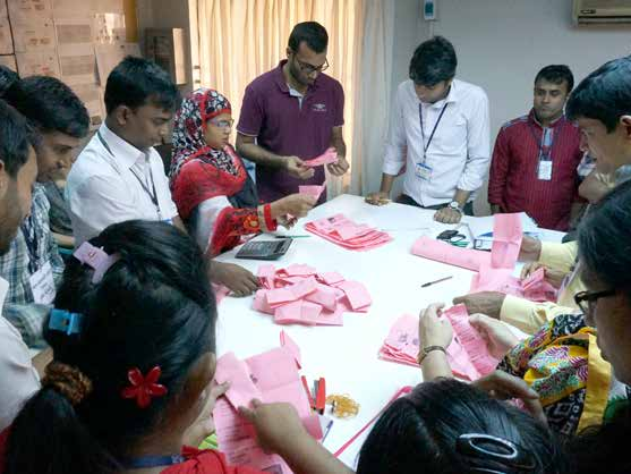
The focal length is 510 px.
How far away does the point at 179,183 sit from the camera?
2.26m

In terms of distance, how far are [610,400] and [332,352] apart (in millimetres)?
769

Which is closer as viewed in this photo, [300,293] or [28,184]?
[28,184]

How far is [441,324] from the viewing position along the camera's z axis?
4.77ft

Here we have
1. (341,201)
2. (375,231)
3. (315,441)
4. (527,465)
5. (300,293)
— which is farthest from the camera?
(341,201)

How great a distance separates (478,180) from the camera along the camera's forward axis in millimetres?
3135

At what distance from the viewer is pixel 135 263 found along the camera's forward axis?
2.58 ft

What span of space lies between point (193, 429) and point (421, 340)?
654mm

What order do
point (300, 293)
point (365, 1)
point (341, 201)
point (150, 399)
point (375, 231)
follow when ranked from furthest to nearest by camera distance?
point (365, 1) > point (341, 201) > point (375, 231) > point (300, 293) > point (150, 399)

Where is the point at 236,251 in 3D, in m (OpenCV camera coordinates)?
(-0.35, 0.06, 2.26)

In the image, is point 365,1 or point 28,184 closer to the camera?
point 28,184

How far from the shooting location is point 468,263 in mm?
2142

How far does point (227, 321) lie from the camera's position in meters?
1.71

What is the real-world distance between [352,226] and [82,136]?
129 centimetres

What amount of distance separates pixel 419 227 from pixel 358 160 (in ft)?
7.16

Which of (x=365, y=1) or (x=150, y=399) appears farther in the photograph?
(x=365, y=1)

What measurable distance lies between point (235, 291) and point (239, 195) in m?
0.72

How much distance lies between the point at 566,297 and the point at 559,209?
1.77m

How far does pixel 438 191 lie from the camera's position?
319 cm

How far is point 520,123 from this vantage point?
10.3 ft

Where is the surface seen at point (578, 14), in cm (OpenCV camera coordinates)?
(192, -162, 377)

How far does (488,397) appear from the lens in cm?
74

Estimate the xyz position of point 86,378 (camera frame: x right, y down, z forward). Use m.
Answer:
(-0.33, 0.20, 0.74)
